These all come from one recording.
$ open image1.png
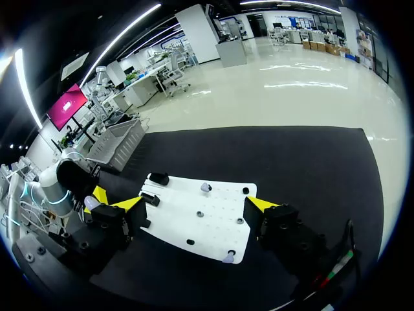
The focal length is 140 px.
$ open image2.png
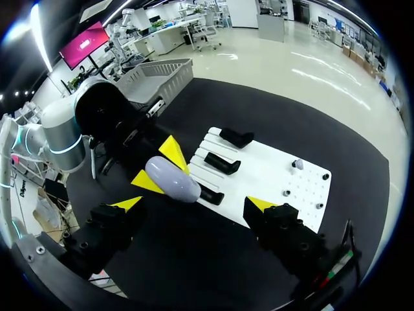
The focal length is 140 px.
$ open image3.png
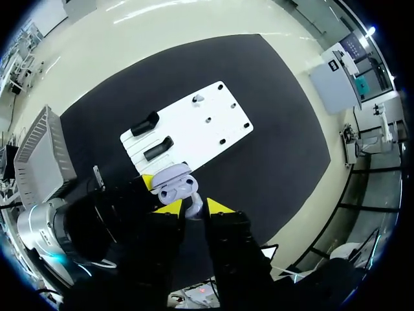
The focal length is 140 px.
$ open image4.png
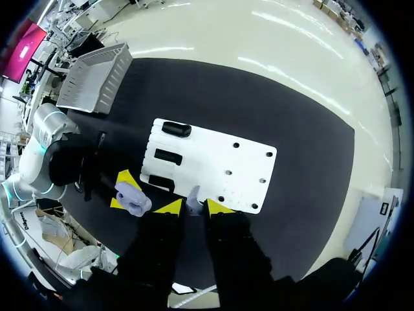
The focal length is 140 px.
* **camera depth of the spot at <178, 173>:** 1.0 ft.
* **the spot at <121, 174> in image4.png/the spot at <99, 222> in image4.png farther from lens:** The spot at <99, 222> in image4.png.
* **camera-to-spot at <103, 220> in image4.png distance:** 1.0 ft.
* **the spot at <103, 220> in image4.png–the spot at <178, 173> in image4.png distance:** 1.0 ft.
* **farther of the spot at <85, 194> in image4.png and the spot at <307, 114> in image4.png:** The spot at <307, 114> in image4.png.
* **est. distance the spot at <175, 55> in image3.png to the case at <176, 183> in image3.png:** 1.2 ft.
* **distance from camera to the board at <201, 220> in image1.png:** 0.8 ft.
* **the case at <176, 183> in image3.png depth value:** 0.5 ft.
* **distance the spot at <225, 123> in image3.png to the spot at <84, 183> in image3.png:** 1.3 ft.
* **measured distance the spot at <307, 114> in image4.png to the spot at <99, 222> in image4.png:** 2.3 ft.
